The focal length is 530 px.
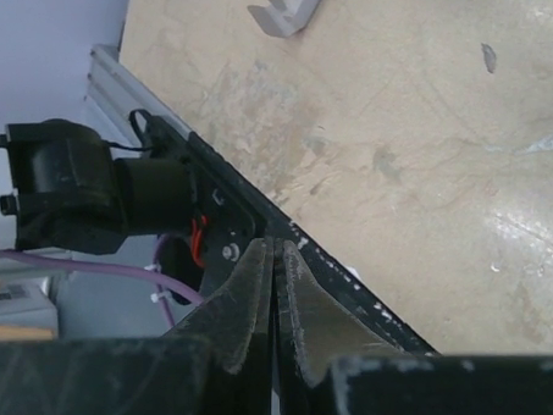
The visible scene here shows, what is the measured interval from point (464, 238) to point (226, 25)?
0.843 ft

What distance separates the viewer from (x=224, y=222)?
16.01 inches

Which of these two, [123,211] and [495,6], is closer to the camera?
[495,6]

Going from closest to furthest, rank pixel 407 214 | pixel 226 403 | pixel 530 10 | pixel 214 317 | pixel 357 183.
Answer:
pixel 226 403
pixel 214 317
pixel 530 10
pixel 407 214
pixel 357 183

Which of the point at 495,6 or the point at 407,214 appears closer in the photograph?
the point at 495,6

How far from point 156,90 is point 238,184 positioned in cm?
17.3

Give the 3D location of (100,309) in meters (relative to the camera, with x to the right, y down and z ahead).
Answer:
(-0.212, 0.123, 0.645)

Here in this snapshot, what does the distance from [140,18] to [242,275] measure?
49.4 cm

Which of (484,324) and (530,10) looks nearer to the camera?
(530,10)

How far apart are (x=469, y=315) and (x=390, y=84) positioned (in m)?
0.126

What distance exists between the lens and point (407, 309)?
28.4 cm

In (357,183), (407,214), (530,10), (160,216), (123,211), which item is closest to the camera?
(530,10)

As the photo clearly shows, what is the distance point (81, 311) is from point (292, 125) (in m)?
0.475

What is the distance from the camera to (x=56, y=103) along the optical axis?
2.109 ft

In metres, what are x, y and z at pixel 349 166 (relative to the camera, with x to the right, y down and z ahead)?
(0.043, -0.024, 0.313)

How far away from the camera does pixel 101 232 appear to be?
1.207ft

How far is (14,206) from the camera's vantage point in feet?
1.090

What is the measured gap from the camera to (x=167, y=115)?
49.3 centimetres

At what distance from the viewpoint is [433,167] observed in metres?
0.265

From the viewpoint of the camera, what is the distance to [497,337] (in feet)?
0.801

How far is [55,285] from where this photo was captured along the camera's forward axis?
30.85 inches

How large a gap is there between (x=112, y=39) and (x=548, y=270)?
1.866 feet

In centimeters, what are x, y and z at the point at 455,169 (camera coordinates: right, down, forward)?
(8.7, -1.9, 25.6)
